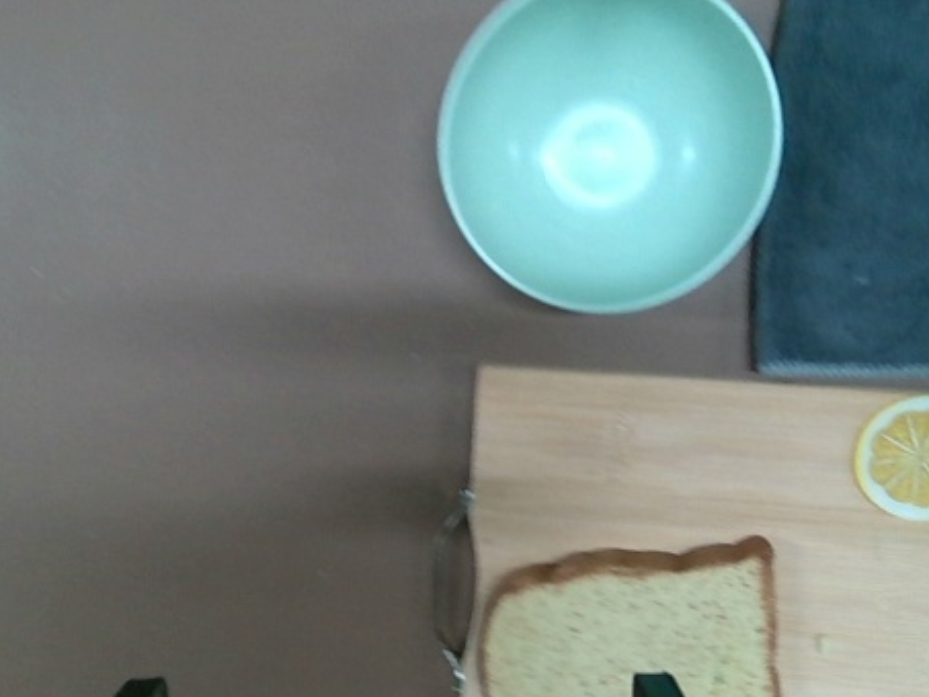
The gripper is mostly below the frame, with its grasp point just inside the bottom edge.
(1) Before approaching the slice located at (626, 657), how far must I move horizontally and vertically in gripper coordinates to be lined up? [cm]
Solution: 10 cm right and 9 cm down
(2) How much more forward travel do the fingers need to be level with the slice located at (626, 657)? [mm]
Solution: 211 mm
